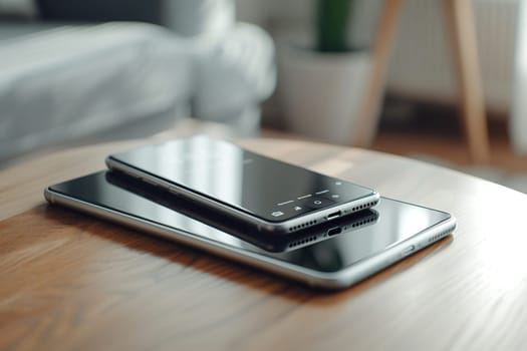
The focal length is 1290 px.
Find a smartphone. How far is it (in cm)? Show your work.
Location: (291, 265)
Endpoints: (47, 199), (451, 232)
Apparent size = sqrt((451 - 47)^2 + (232 - 199)^2) = 405 px
Real size: about 16.5 cm
Distance = focal length * real size / apparent size = 1290 * 16.5 / 405 = 52.6 cm
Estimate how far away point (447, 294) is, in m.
0.489
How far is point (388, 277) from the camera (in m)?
0.501
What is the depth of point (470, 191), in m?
0.596
